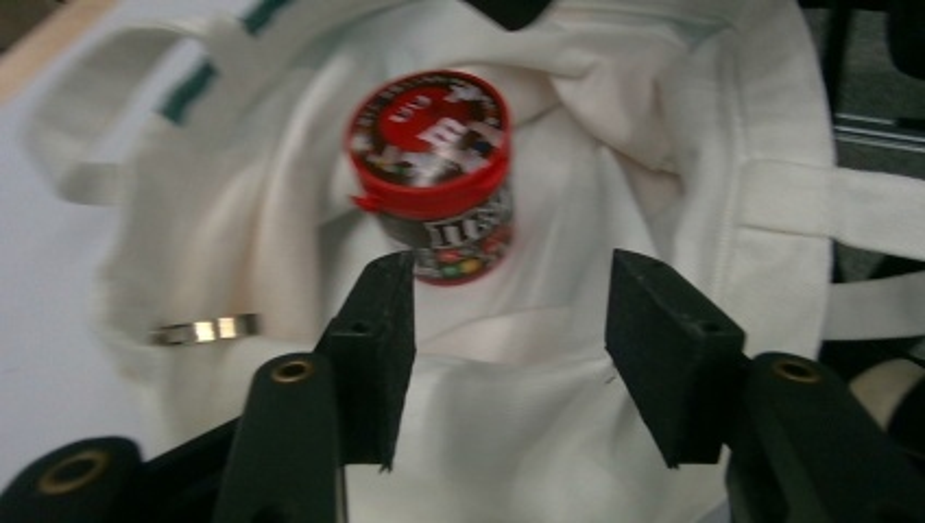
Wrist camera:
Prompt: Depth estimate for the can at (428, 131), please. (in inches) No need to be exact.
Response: 7 inches.

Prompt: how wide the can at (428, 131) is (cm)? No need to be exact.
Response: 5 centimeters.

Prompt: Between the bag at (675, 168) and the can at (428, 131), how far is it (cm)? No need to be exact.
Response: 13 centimeters.

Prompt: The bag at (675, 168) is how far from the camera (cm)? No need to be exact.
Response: 23 centimeters.

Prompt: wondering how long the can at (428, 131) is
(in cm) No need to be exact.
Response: 9 centimeters.

